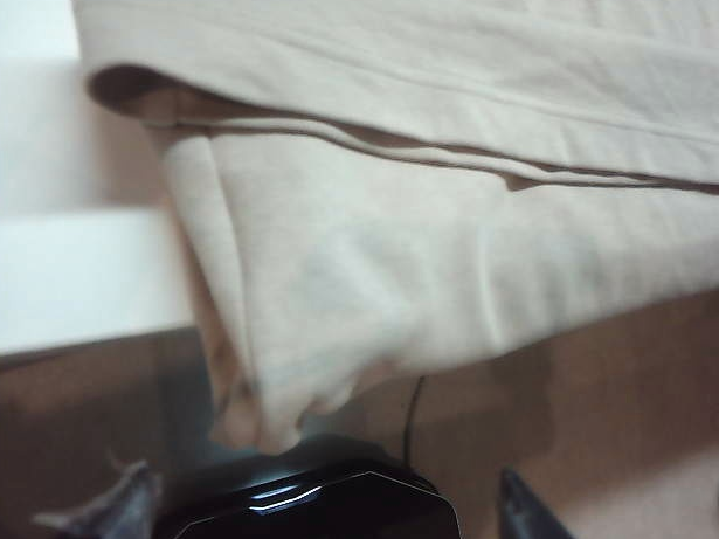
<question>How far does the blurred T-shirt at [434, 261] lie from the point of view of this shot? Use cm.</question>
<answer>16.0 cm</answer>
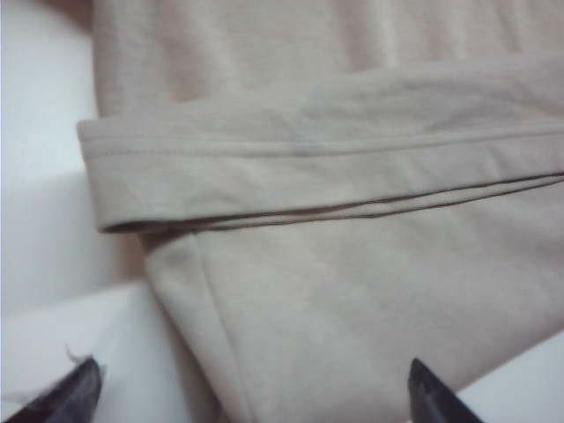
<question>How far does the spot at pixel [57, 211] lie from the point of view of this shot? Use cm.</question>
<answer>13.1 cm</answer>
